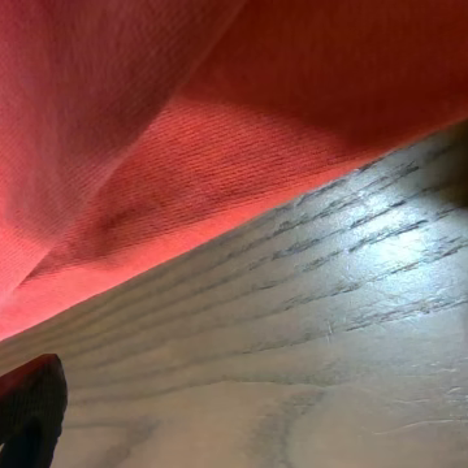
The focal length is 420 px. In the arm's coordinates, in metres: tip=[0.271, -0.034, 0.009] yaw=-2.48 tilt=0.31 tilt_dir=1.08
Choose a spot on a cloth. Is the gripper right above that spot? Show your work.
Cloth: pixel (89, 129)
Spot straight below the gripper: (294, 315)
Gap right in the image ≈ -0.046 m
Gap up in the image ≈ 0.050 m
Image right, in the arm's axes = (cos(yaw), sin(yaw)) = (cos(-2.48), sin(-2.48)) = (-0.789, -0.614)
Image up, in the arm's axes = (-sin(yaw), cos(yaw)) = (0.614, -0.789)
Move = gap right * image right + gap up * image up = -0.046 * (-0.789, -0.614) + 0.050 * (0.614, -0.789) = (0.067, -0.011) m
Target = tip + move = (0.271, -0.034) + (0.067, -0.011) = (0.338, -0.045) m
Distance to move = sqrt(0.067^2 + (-0.011)^2) = 0.068 m
Lined up (within 0.02 m)? 0.068 >= 0.02, so no
